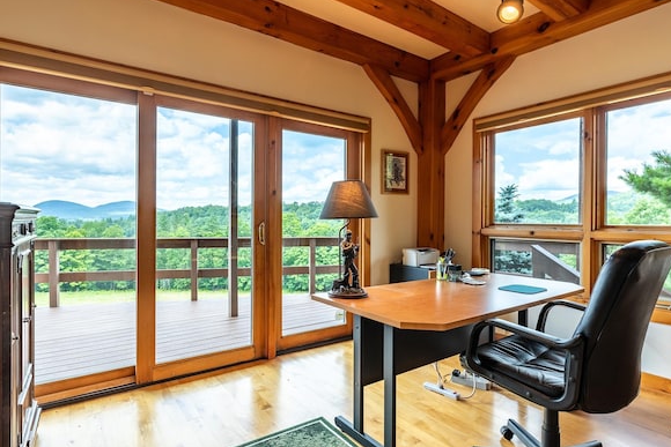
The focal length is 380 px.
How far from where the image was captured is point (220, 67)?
2.80 m

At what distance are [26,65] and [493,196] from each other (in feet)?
12.1

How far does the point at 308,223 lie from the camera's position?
3439 mm

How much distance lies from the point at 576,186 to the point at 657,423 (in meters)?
1.70

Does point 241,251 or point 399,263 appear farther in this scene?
point 399,263

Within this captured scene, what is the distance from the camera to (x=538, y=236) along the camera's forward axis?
3.29 metres

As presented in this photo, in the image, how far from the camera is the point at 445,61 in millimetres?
3734

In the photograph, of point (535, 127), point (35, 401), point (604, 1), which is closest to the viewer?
point (35, 401)

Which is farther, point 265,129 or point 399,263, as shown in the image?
point 399,263

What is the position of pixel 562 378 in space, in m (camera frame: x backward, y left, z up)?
(-1.51, -0.90, -0.61)

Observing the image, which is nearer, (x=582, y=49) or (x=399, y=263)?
(x=582, y=49)

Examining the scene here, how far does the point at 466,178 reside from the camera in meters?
3.81

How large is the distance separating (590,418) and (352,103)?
2.93 metres

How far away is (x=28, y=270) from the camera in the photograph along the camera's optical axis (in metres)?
1.76

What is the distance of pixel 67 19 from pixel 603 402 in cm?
330

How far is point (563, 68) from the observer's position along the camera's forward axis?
307cm

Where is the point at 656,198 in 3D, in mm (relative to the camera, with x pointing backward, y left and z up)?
(-2646, -2238, 179)

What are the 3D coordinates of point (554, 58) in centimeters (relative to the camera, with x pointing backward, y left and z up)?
(-312, -182, 138)

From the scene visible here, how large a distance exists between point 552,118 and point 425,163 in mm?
1247

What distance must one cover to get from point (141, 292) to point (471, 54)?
133 inches

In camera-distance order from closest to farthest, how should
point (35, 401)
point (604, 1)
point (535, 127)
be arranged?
1. point (35, 401)
2. point (604, 1)
3. point (535, 127)

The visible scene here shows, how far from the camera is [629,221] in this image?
2.78m

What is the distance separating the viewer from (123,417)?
2.17 metres
